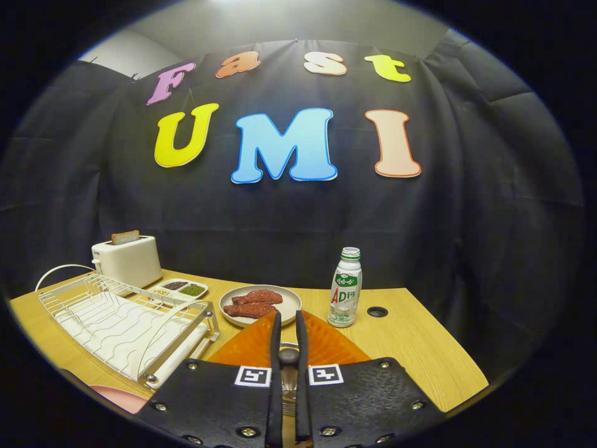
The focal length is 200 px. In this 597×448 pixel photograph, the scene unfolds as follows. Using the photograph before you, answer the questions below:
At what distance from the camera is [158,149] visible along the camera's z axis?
64.4 cm

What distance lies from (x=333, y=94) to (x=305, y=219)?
21.37 inches

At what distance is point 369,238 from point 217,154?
60.1 centimetres

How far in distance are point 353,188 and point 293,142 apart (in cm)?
25.7

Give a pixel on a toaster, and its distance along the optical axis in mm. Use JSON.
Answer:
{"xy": [128, 262], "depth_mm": 413}

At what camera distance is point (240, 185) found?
63.6 cm

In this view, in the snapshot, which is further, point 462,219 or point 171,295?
point 462,219

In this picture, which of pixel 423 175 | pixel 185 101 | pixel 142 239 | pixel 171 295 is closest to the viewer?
pixel 171 295

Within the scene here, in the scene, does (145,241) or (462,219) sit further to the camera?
(462,219)

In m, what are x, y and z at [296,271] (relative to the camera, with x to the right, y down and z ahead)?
(-0.004, 0.174, 0.635)

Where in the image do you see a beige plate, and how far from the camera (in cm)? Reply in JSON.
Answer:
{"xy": [290, 297], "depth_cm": 50.7}

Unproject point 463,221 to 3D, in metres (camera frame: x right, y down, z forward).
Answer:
(0.615, -0.021, 0.573)

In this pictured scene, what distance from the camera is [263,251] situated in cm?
64.1

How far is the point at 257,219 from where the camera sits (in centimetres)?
63.8

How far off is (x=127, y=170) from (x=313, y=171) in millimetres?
829

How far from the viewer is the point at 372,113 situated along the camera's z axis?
58.0cm

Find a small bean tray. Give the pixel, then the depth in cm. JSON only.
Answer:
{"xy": [178, 289], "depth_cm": 48.4}

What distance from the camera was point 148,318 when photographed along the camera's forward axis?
0.30 meters

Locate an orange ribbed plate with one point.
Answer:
[329, 349]

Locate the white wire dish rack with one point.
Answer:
(123,324)

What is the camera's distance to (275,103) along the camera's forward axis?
613mm

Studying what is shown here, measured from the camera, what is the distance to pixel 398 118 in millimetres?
570

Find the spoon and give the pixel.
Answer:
[288,357]
